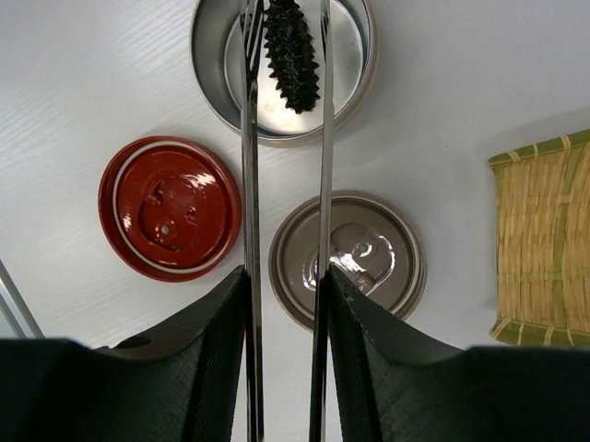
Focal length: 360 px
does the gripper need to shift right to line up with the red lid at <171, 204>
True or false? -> False.
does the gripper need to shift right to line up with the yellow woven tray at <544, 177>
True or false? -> True.
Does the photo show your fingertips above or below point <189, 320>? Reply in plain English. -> The fingertips appear above point <189, 320> in the photo.
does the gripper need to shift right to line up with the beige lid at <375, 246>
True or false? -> True.
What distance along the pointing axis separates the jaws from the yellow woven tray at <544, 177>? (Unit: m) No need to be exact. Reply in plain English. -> Projected onto the approach axis, the distance from the fingertips to the yellow woven tray at <544, 177> comes to 0.09 m.
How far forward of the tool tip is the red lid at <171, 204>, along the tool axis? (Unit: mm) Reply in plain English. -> Along where the gripper points, the separation between its tips and the red lid at <171, 204> is 121 mm.
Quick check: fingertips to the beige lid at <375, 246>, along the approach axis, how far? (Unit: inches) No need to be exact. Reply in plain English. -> Along where the gripper points, the separation between its tips and the beige lid at <375, 246> is 3 in.
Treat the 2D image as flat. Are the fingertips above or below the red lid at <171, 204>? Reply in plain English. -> In the 2D image, the fingertips are below the red lid at <171, 204>.
